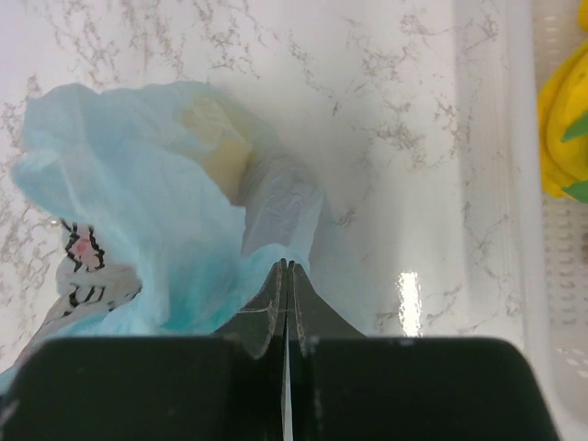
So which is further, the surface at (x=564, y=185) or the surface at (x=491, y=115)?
The surface at (x=491, y=115)

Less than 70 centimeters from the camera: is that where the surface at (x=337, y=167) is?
Yes

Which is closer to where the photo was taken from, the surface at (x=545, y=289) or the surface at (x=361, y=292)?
The surface at (x=545, y=289)

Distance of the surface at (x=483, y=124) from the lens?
31 centimeters

